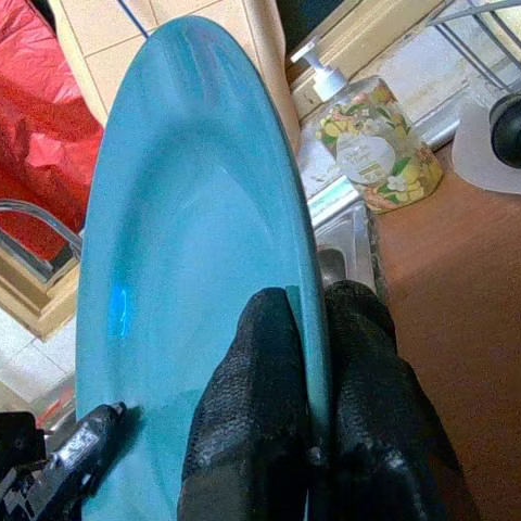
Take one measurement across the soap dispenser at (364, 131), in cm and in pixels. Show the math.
Real size ~ 18.0 cm
Opposite edges: (306, 45), (412, 202)
Size in pixels = sqrt((412 - 306)**2 + (202 - 45)**2) = 189 px
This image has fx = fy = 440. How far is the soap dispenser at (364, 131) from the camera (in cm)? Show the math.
Depth = focal length * real size / size in pixels = 440 * 18.0 / 189 = 41.9 cm
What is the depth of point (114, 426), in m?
0.231
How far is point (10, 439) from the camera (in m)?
0.293
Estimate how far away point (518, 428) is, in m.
0.195
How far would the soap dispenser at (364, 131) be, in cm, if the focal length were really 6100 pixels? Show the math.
Depth = focal length * real size / size in pixels = 6100 * 18.0 / 189 = 581.0 cm
